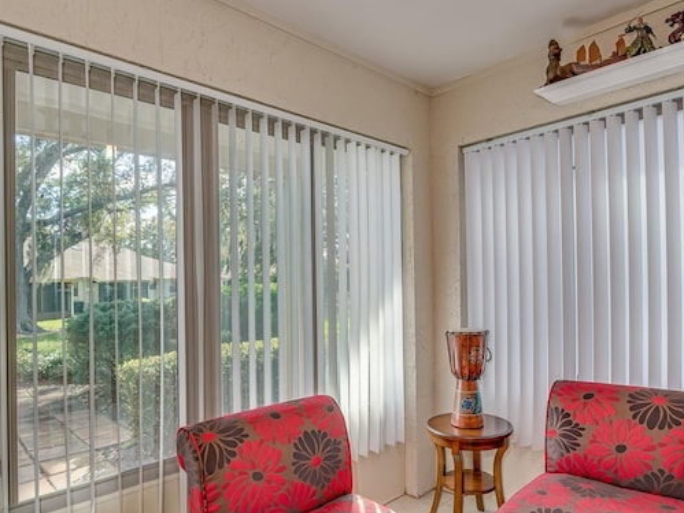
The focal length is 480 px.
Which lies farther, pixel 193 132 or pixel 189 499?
pixel 193 132

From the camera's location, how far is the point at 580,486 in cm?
195

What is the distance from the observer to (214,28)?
2.12 meters

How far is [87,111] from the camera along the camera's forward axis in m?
1.77

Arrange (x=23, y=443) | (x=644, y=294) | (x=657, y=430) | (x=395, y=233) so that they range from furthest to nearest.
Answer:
(x=395, y=233), (x=644, y=294), (x=657, y=430), (x=23, y=443)

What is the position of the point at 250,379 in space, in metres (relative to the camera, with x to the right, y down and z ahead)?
(-0.42, 0.56, 2.22)

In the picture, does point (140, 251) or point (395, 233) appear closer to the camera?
point (140, 251)

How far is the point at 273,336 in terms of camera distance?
2.34 m

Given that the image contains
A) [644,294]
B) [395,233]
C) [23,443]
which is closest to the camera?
[23,443]

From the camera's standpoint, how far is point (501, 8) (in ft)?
7.37

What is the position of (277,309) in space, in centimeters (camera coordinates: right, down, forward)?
(-31, 26, 235)

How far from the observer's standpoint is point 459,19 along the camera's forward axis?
2348mm

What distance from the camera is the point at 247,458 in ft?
5.72

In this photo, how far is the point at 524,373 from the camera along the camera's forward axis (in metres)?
2.77

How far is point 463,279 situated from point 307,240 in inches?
46.1

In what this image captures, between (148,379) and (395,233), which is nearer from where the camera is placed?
(148,379)

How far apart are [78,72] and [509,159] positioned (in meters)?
2.24

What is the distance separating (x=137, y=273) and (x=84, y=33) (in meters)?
0.89

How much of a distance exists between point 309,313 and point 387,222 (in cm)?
85

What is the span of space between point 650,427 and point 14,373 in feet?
7.87

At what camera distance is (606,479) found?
1992 millimetres

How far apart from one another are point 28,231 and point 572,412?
2.29m

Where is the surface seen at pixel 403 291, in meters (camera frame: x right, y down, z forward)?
(0.40, 0.22, 3.10)
